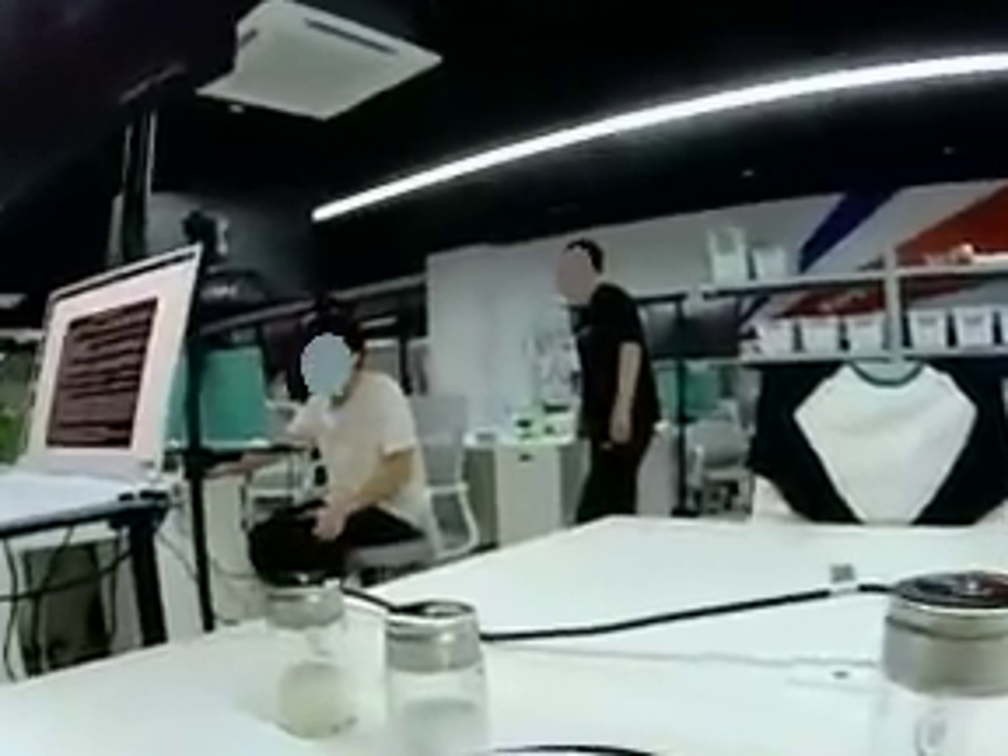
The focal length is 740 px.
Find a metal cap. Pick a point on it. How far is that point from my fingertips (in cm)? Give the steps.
Where the fingertips would meet: at (622, 748), depth ≈ 12.8 cm
Metal cap: at (439, 631), depth ≈ 31.3 cm
Ahead = object depth - fingertip depth = 31.3 - 12.8 = 18.5 cm
Right of the fingertips ≈ -6.4 cm
Down from the fingertips ≈ 2.5 cm
Distance = √(ahead² + right² + down²) = √(18.5² + (-6.4)² + 2.5²) = 19.7 cm
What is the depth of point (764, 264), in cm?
499.1
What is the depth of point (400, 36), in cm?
283.9
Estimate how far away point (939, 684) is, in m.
0.178
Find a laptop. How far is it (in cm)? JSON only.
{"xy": [113, 351], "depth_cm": 69.4}
